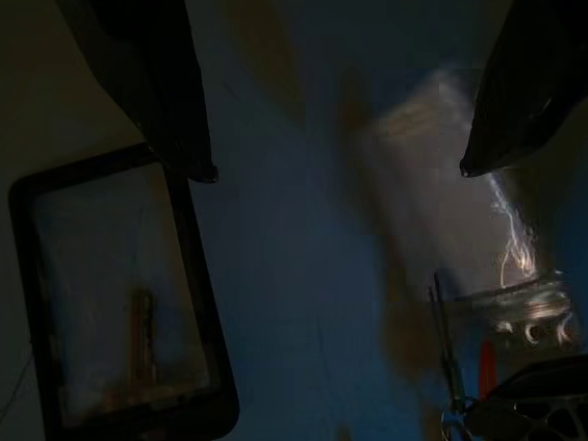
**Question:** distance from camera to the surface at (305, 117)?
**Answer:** 17.7cm

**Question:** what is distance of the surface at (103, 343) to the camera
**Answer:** 16.3cm

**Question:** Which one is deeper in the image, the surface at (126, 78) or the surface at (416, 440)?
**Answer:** The surface at (416, 440)

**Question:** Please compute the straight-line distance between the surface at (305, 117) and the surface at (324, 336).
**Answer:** 9.2cm

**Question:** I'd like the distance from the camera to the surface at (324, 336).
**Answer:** 16.5cm

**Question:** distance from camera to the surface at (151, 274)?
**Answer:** 16.8cm

